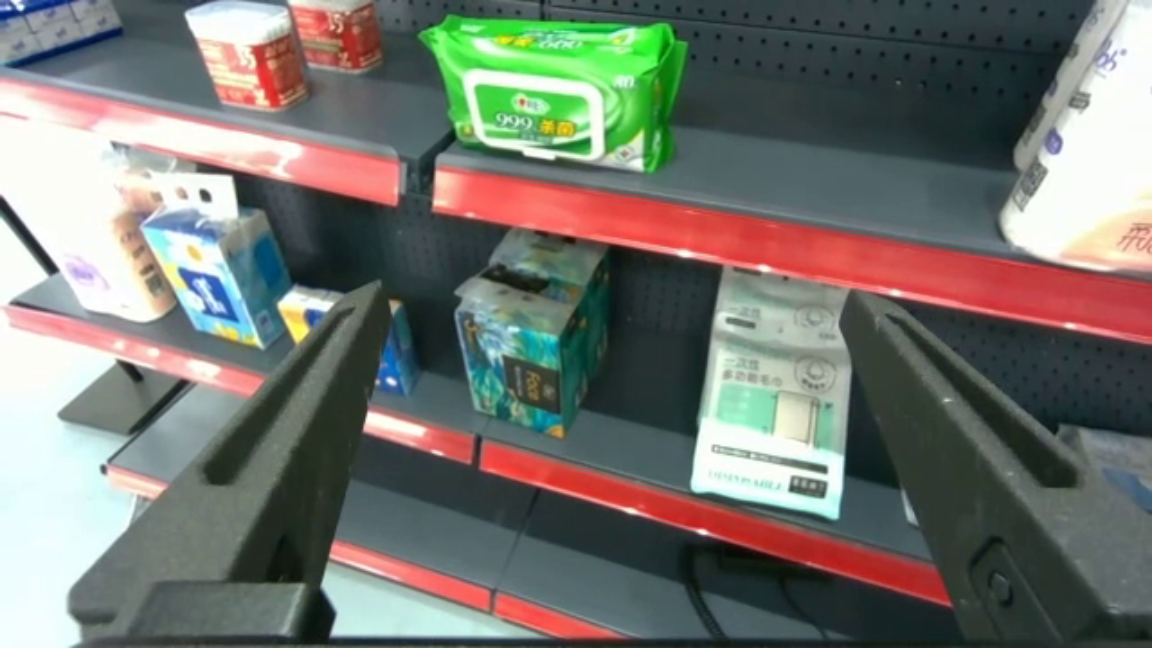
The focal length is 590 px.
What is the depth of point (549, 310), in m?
0.661
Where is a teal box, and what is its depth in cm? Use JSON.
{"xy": [533, 303], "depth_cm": 66.5}
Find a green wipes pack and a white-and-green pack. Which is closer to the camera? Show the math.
Green wipes pack: at (562, 87), depth ≈ 44.0 cm
White-and-green pack: at (778, 380), depth ≈ 72.8 cm
Depths: 44.0 < 72.8
Closer to the camera: green wipes pack
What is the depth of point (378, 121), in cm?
54.6
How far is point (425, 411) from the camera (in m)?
0.791
